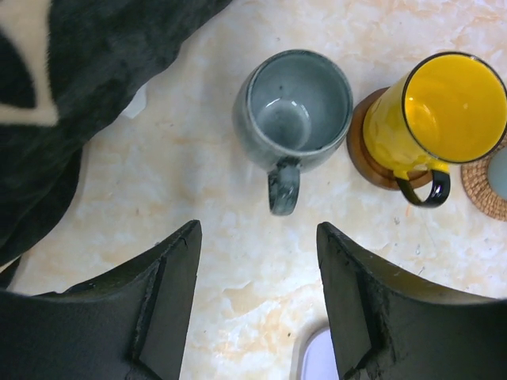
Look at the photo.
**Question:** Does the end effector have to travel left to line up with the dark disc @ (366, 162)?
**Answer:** No.

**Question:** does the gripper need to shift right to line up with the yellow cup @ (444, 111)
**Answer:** Yes.

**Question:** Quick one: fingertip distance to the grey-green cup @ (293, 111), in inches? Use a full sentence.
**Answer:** The grey-green cup @ (293, 111) lies roughly 7.2 inches from the fingertips.

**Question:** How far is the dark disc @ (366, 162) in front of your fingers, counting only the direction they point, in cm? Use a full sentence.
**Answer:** Along where the gripper points, the separation between its tips and the dark disc @ (366, 162) is 14.3 centimeters.

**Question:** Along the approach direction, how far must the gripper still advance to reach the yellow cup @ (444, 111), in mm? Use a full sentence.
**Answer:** Along where the gripper points, the separation between its tips and the yellow cup @ (444, 111) is 165 millimeters.

